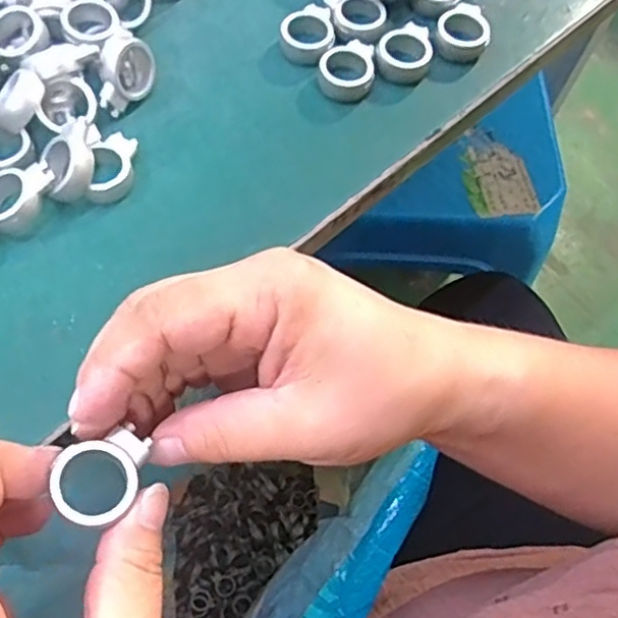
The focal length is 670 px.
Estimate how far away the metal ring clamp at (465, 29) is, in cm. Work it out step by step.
Opposite edges: (461, 2), (461, 64)
Actual size: about 3.1 cm
Size in the image = 64 - 2 = 62 px
Distance = focal length * actual size / size in the image = 670 * 3.1 / 62 = 33.5 cm
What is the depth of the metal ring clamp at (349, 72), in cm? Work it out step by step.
Opposite edges: (349, 41), (349, 104)
Actual size: about 3.0 cm
Size in the image = 104 - 41 = 63 px
Distance = focal length * actual size / size in the image = 670 * 3.0 / 63 = 31.9 cm
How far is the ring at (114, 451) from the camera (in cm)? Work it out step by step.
Opposite edges: (48, 482), (140, 482)
Actual size: about 2.8 cm
Size in the image = 140 - 48 = 92 px
Distance = focal length * actual size / size in the image = 670 * 2.8 / 92 = 20.4 cm
